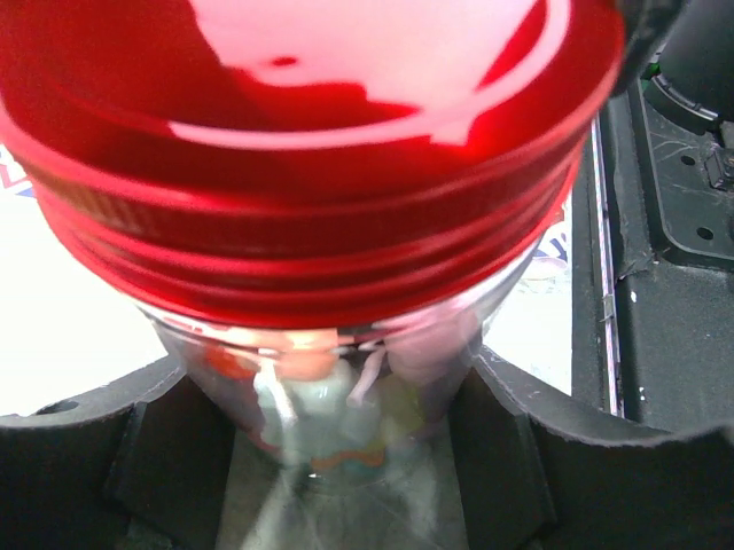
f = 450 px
From where the picture was taken, the spot at 64,421 is about 6.5 cm away.
The spot at 699,402 and the spot at 46,328 sit about 22.0 cm from each other.
The distance from the camera to the spot at 107,524 is 6.9 cm.
Seen from the camera, the spot at 699,402 lies at a depth of 14.1 cm.
